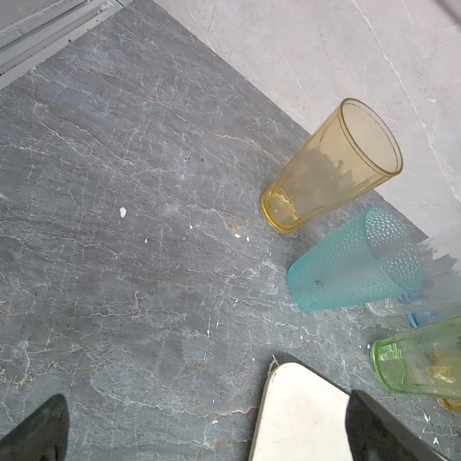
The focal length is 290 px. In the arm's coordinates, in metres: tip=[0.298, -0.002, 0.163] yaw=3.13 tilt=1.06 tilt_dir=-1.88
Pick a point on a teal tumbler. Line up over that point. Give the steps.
Teal tumbler: at (364, 266)
Spot straight below the gripper: (112, 421)
Gap right in the picture ≈ 0.175 m
Gap up in the picture ≈ 0.110 m
Picture right, in the arm's axes = (cos(yaw), sin(yaw)) = (cos(3.13), sin(3.13)) = (-1.000, 0.012)
Picture up, in the arm's axes = (-sin(yaw), cos(yaw)) = (-0.012, -1.000)
Move = gap right · picture right + gap up · picture up = 0.175 · (-1.000, 0.012) + 0.110 · (-0.012, -1.000) = (-0.176, -0.108) m
New position = tip + move = (0.298, -0.002) + (-0.176, -0.108) = (0.122, -0.110) m
Length of the move = √((-0.176)² + (-0.108)²) = 0.206 m
Lined up to begin with (within 0.02 m)? 0.206 ≥ 0.02, so no
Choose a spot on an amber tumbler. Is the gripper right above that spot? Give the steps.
Amber tumbler: at (349, 157)
Spot straight below the gripper: (112, 421)
Gap right in the picture ≈ 0.151 m
Gap up in the picture ≈ 0.194 m
Picture right, in the arm's axes = (cos(yaw), sin(yaw)) = (cos(3.13), sin(3.13)) = (-1.000, 0.012)
Picture up, in the arm's axes = (-sin(yaw), cos(yaw)) = (-0.012, -1.000)
Move = gap right · picture right + gap up · picture up = 0.151 · (-1.000, 0.012) + 0.194 · (-0.012, -1.000) = (-0.153, -0.192) m
New position = tip + move = (0.298, -0.002) + (-0.153, -0.192) = (0.145, -0.194) m
Length of the move = √((-0.153)² + (-0.192)²) = 0.246 m
Lined up (within 0.02 m)? 0.246 ≥ 0.02, so no
